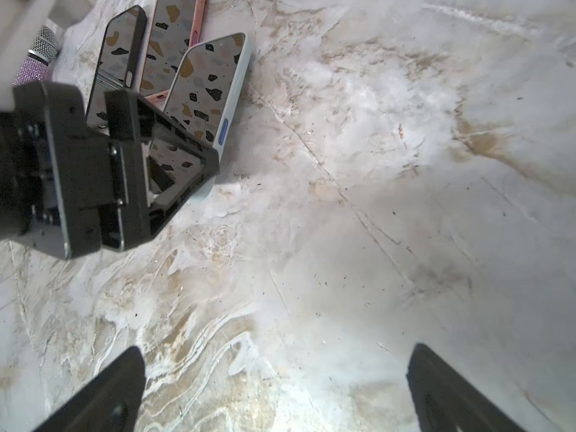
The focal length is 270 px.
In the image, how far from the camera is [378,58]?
0.19 meters

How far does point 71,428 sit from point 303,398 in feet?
0.44

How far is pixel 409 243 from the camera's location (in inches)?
6.23

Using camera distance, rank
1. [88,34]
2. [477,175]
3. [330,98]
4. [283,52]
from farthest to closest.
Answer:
[88,34], [283,52], [330,98], [477,175]

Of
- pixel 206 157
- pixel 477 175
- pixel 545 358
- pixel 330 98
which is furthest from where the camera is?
pixel 330 98

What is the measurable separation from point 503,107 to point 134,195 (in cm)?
19.5

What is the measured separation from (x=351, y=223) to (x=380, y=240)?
0.02 meters

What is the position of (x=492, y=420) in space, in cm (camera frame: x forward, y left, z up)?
(6.6, -4.7, -4.4)

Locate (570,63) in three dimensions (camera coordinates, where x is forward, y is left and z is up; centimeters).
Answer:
(14.1, -14.4, 7.3)

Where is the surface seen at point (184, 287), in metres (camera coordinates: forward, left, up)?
(0.223, 0.086, -0.055)

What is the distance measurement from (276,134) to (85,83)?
13.65 inches

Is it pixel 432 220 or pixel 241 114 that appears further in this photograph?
pixel 241 114

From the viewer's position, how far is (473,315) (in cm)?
14.0

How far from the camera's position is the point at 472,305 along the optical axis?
5.57 inches

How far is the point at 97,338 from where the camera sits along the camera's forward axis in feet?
0.85

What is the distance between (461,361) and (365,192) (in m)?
0.10

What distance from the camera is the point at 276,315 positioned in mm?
185

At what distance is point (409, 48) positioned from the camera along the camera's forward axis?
17.9cm

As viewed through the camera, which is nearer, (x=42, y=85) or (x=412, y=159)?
(x=42, y=85)

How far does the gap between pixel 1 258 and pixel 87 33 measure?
0.34 metres

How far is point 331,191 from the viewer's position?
7.24 inches

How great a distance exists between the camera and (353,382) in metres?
0.16

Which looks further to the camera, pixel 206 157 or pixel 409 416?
pixel 206 157
